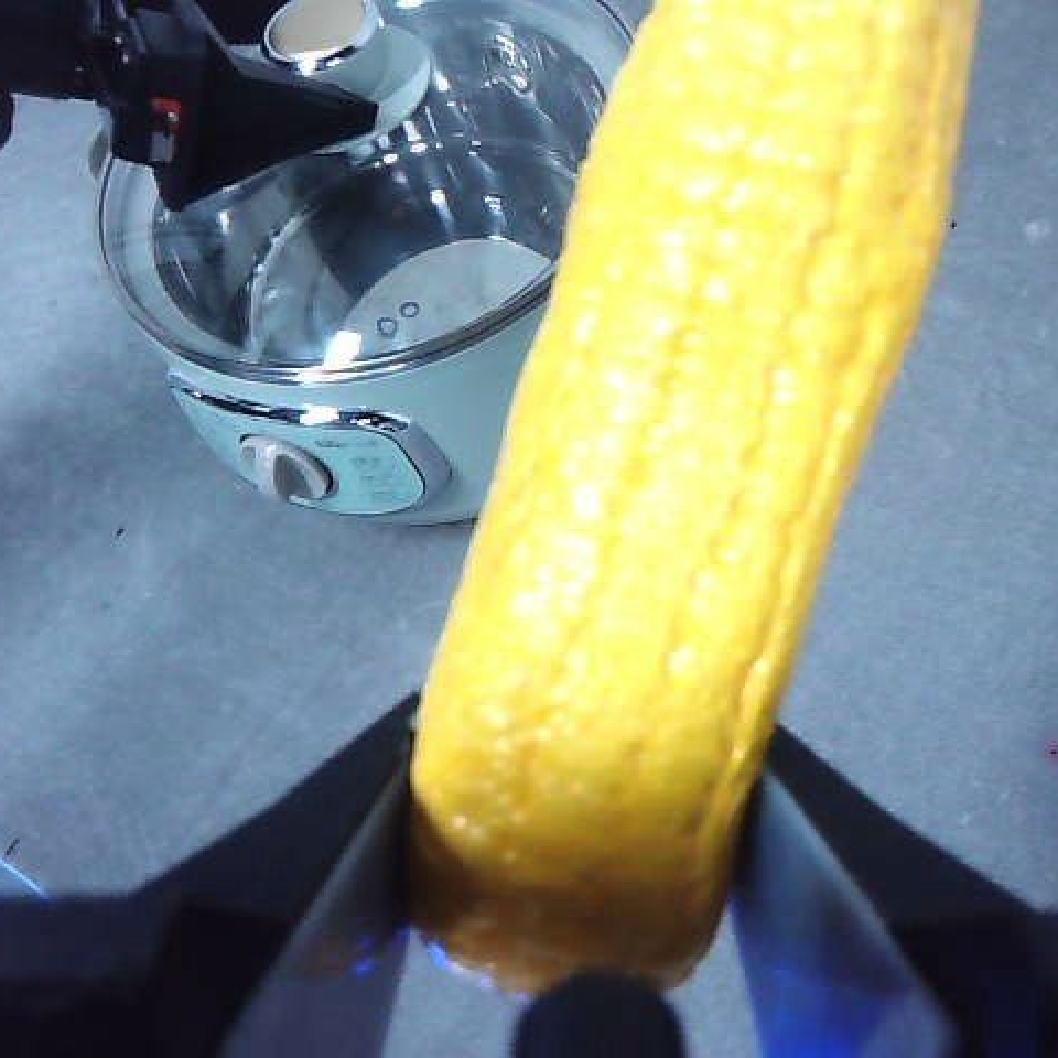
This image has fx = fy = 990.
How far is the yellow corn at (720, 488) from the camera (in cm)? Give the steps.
Actual size ≈ 3.5 cm
Endpoints: (508, 424), (837, 524)
Apparent size = √((837 − 508)² + (524 − 424)²) = 344 px
Depth = focal length × actual size / apparent size = 990 × 3.5 / 344 = 10.1 cm
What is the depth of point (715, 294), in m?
0.094
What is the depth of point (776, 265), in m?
0.094
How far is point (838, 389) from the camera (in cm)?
9.7
